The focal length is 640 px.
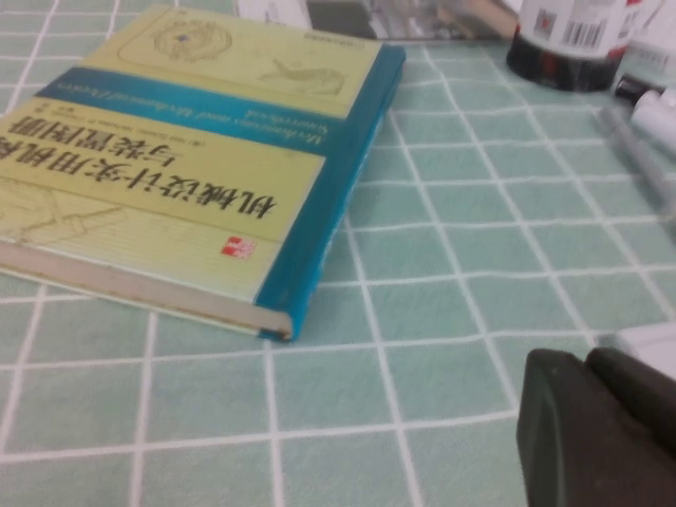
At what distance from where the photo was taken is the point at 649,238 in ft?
1.146

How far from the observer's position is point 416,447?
0.823ft

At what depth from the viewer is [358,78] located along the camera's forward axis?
0.403 m

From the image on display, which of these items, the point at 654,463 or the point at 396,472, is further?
the point at 396,472

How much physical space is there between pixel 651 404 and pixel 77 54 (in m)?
0.454

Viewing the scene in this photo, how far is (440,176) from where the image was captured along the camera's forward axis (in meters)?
0.386

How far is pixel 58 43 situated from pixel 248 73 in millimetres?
161

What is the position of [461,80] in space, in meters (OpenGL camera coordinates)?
(0.096, 0.134, -0.474)

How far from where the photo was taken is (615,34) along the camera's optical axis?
43.6 centimetres

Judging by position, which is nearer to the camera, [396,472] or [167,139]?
[396,472]

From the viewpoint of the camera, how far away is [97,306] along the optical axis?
0.276 metres

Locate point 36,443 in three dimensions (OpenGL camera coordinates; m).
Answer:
(-0.103, -0.063, -0.225)

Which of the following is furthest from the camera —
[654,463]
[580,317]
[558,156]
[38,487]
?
[558,156]

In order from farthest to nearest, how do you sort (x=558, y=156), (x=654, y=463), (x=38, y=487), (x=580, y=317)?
(x=558, y=156) > (x=580, y=317) > (x=38, y=487) > (x=654, y=463)

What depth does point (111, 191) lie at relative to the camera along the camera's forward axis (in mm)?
294

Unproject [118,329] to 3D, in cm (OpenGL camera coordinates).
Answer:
(-8.8, -2.8, -26.8)

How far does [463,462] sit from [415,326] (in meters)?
0.070

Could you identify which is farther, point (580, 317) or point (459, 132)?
point (459, 132)

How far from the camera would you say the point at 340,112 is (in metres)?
0.368

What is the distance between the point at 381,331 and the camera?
0.966ft

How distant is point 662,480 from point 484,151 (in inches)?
13.93

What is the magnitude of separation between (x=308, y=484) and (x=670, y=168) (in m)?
0.315

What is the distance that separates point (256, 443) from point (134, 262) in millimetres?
89
